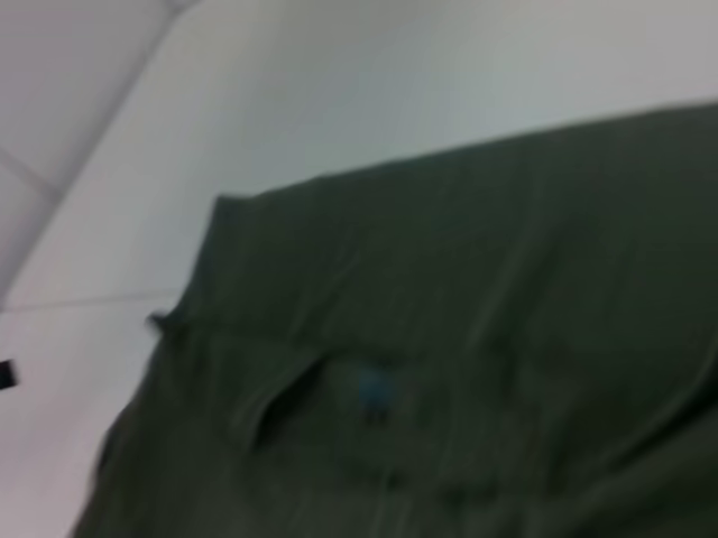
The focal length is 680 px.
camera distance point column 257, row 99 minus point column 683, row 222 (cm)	40.8
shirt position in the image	column 505, row 336
